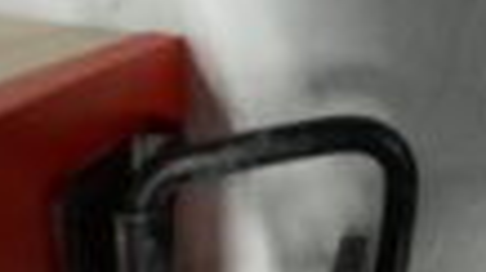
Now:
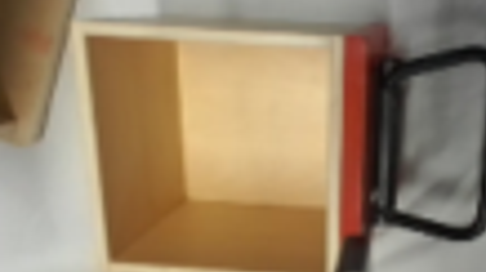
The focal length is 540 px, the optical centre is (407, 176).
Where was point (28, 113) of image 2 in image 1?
out of view
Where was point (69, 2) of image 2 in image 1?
out of view
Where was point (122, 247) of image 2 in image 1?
out of view
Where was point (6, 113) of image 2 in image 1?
out of view
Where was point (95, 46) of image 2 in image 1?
out of view
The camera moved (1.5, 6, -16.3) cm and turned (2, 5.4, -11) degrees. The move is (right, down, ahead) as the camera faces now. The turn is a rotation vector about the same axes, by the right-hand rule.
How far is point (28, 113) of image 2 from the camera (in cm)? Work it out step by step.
Match in image 1: out of view, so can't triangulate
Estimated depth: about 31.5 cm
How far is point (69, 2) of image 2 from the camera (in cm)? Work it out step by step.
Match in image 1: out of view, so can't triangulate
Estimated depth: about 30.2 cm
